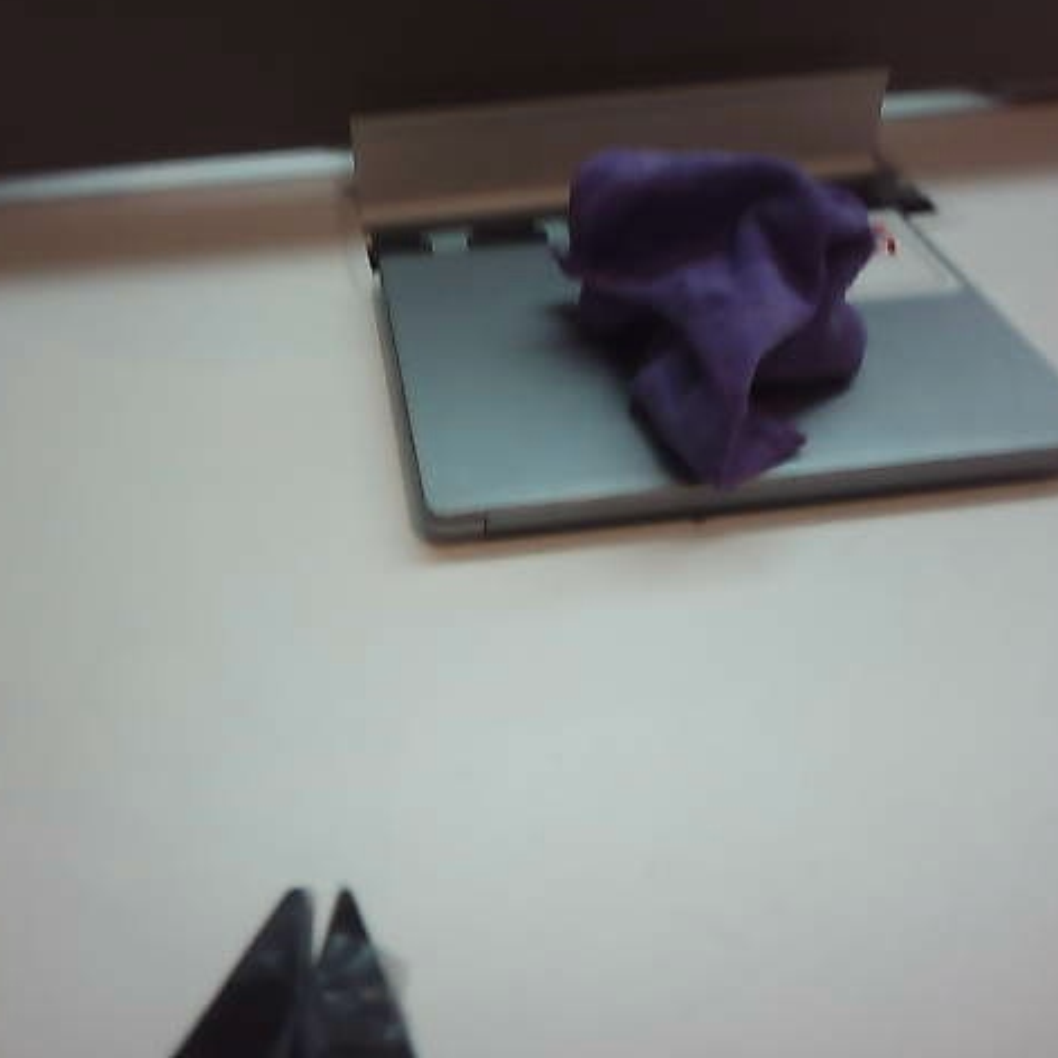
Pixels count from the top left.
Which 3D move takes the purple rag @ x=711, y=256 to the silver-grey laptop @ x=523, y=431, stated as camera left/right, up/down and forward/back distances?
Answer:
Left: 8.7 cm, down: 8.1 cm, forward: 0.8 cm
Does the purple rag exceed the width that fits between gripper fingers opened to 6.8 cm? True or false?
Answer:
True
